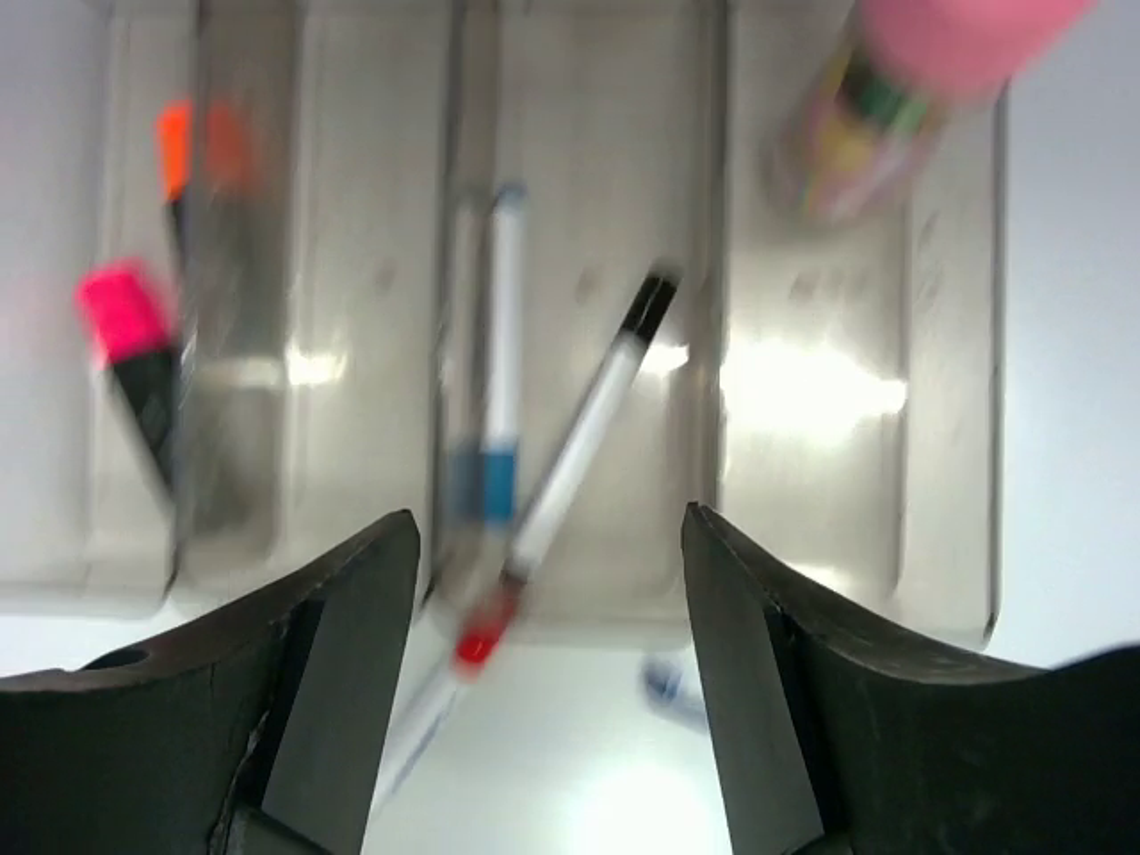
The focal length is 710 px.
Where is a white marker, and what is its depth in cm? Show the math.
Pixel: (544, 517)
Edges: (513, 579), (666, 273)
Size in pixels = √((666 − 513)² + (579 − 273)²) = 342 px
Physical size ≈ 12.4 cm
Distance = focal length × physical size / size in pixels = 710 × 12.4 / 342 = 25.7 cm
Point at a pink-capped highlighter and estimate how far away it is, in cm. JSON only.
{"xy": [120, 307], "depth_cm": 25.3}
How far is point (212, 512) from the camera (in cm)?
22.3
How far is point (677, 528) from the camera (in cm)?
25.6
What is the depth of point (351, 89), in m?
0.270
